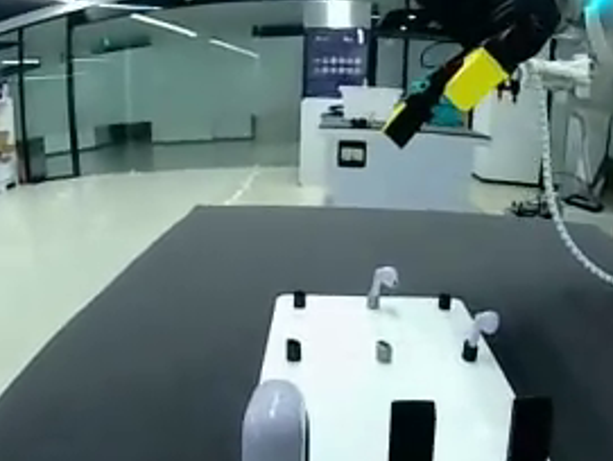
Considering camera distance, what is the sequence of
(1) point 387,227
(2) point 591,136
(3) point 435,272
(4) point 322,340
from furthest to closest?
(2) point 591,136 → (1) point 387,227 → (3) point 435,272 → (4) point 322,340

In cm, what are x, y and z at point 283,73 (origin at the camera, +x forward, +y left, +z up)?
(485.2, 26.3, 166.7)

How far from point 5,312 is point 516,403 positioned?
240.4 centimetres

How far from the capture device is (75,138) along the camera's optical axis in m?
5.13

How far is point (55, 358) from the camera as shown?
32.4cm

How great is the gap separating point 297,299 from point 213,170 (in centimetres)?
473.4

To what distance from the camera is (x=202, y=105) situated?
16.359 feet

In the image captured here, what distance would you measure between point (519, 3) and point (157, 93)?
5.21m

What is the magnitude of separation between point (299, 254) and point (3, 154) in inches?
233.10

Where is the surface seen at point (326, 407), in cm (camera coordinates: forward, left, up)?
(25.8, -1.1, -10.0)

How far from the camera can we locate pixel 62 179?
207.65 inches

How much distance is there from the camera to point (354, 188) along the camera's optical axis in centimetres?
261.9

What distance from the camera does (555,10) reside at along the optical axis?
1.103 ft

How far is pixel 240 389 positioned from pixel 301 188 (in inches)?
147.65

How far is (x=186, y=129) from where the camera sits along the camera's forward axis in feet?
16.55

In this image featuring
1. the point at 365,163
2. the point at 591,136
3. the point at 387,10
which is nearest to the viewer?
the point at 365,163

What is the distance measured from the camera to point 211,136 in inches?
198.27

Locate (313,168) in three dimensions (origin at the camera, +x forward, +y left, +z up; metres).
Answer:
(4.111, -0.052, 0.540)

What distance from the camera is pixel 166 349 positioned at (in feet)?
1.10

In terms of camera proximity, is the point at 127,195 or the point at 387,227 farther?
the point at 127,195

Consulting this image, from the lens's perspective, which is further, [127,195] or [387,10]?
[387,10]

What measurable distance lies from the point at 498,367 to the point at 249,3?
517.7 cm

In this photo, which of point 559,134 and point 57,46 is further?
point 57,46
